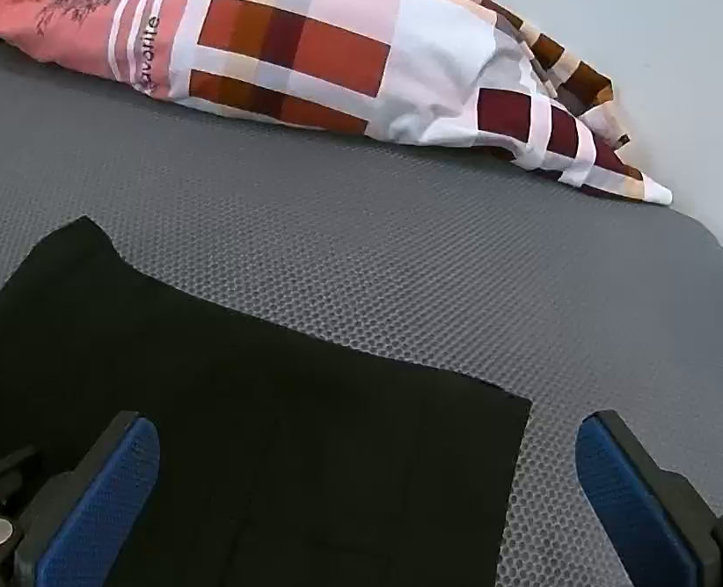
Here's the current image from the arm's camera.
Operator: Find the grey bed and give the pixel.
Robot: (459, 273)
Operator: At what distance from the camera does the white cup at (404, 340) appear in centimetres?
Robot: I can't tell, because I don't see any white cup.
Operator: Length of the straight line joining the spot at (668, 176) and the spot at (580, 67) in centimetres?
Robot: about 19.9 centimetres
